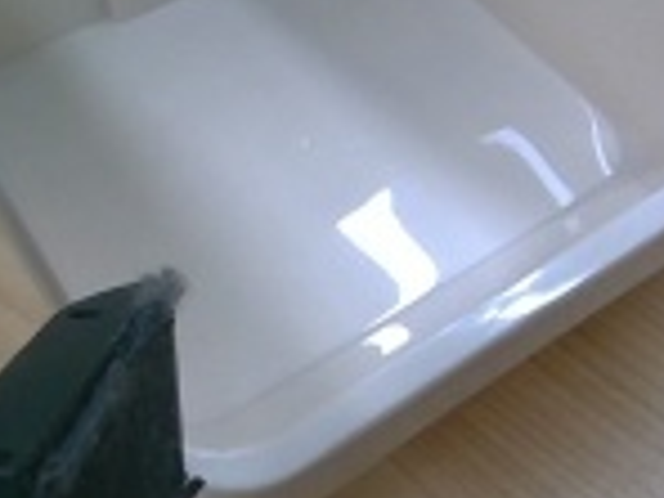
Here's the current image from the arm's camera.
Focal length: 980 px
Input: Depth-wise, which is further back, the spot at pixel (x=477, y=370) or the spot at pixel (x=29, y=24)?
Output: The spot at pixel (x=29, y=24).
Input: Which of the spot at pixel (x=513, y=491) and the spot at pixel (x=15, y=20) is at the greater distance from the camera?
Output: The spot at pixel (x=15, y=20).
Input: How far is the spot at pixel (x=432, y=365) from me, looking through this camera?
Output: Approx. 14.2 centimetres.
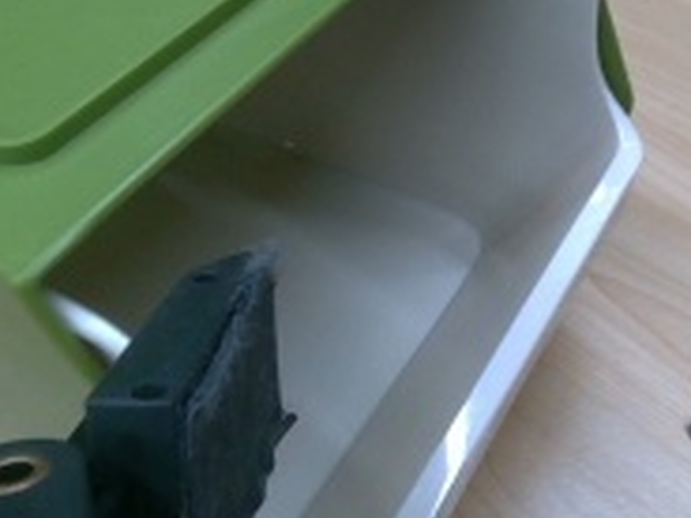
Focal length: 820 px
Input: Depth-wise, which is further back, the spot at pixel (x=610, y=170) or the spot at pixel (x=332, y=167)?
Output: The spot at pixel (x=332, y=167).
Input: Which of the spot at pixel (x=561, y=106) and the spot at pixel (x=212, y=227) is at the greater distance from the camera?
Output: The spot at pixel (x=212, y=227).
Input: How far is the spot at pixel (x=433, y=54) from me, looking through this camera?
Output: Approx. 21.9 centimetres.
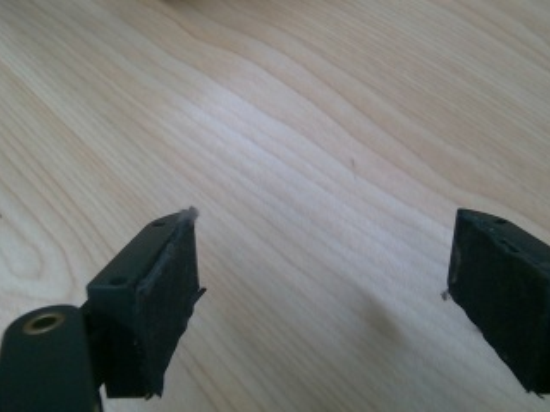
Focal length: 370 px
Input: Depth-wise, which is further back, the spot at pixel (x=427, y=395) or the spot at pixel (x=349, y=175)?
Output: The spot at pixel (x=349, y=175).
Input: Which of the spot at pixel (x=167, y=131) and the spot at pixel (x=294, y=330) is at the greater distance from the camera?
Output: The spot at pixel (x=167, y=131).
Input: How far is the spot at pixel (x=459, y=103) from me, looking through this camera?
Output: Approx. 16.9 centimetres.
